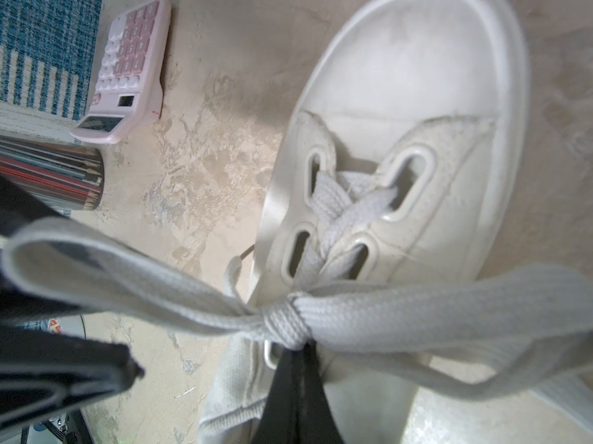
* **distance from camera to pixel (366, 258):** 0.08 metres
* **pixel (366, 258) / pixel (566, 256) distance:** 0.08 metres
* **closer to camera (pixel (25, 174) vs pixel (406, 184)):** pixel (406, 184)
